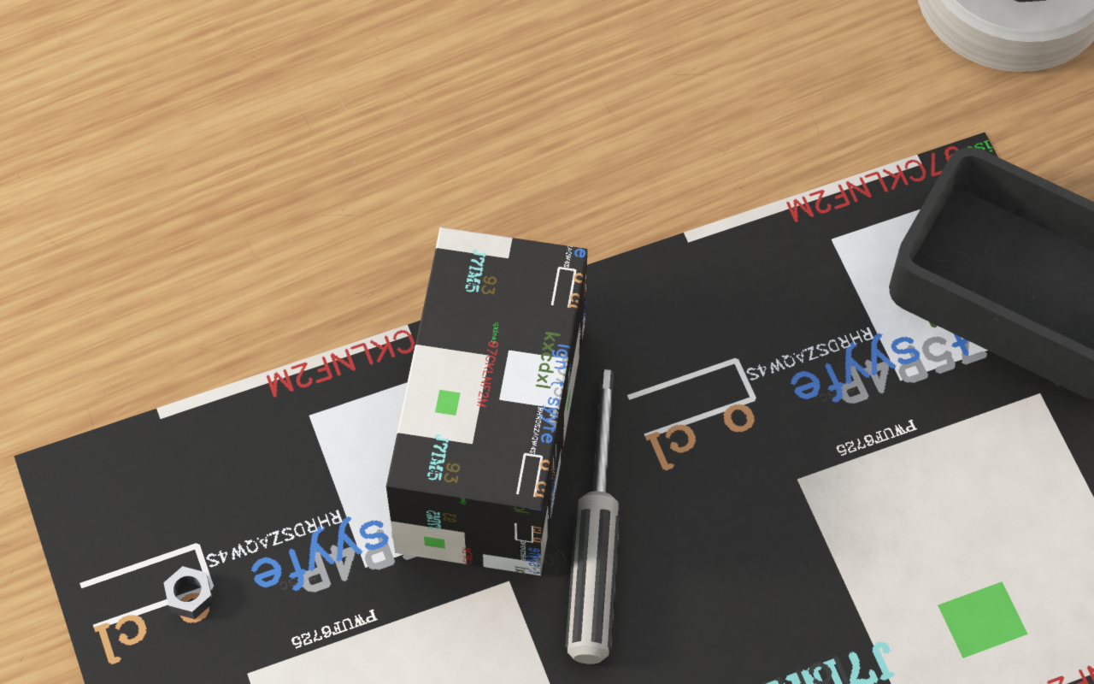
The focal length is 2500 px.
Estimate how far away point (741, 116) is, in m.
1.239
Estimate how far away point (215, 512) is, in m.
1.143
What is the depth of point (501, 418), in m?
1.078
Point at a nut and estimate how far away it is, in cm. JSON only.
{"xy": [180, 581], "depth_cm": 112.1}
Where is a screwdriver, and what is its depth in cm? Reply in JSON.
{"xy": [595, 551], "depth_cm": 111.5}
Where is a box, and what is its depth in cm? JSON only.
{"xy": [488, 401], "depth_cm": 108.2}
